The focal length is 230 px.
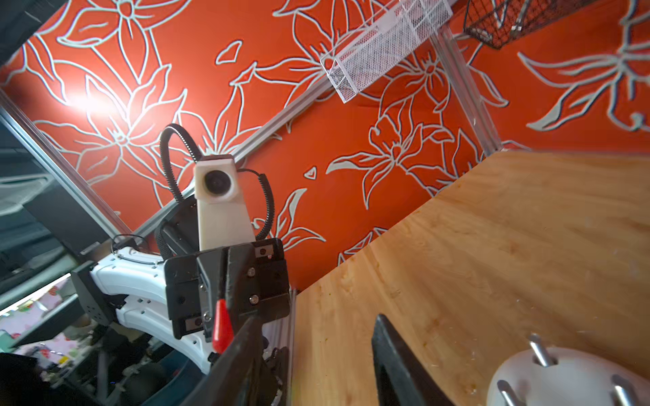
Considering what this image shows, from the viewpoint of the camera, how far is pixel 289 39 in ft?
2.01

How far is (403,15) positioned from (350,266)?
57.8 centimetres

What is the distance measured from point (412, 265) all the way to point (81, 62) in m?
0.96

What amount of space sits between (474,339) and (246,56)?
740 millimetres

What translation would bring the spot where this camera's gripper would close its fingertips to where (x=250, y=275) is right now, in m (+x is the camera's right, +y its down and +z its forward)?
(-0.059, 0.012, 0.101)

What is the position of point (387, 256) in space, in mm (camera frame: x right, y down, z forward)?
(178, 140, 579)

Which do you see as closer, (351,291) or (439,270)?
(439,270)

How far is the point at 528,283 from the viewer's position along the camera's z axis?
32.6cm

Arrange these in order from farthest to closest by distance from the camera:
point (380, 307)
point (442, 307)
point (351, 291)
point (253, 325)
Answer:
point (351, 291) > point (380, 307) > point (442, 307) > point (253, 325)

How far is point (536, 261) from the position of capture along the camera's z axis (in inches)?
13.50

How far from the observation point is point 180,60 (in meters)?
0.61

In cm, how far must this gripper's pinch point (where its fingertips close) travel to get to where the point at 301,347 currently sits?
49.1

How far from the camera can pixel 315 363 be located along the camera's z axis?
0.45 m

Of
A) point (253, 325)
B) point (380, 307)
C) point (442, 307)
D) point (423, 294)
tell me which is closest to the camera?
point (253, 325)

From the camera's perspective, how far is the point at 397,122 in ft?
2.19

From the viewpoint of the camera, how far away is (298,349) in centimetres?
51.1

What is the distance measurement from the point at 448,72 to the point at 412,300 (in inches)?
23.00

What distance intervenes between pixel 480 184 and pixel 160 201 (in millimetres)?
896

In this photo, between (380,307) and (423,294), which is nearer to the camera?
(423,294)

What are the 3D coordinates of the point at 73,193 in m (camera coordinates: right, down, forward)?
(-0.697, -0.012, 0.648)

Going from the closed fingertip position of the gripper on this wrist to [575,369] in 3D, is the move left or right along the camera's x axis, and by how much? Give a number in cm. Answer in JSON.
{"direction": "right", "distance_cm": 17.3}

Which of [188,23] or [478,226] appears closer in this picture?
[478,226]

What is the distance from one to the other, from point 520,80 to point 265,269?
66.8 cm

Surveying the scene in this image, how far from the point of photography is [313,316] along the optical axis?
1.889 feet

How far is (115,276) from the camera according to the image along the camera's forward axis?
362 millimetres

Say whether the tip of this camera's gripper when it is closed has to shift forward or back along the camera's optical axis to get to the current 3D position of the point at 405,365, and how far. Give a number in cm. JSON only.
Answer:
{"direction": "back", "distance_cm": 2.8}

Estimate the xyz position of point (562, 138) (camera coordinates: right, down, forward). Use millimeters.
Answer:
(542, -122, 502)
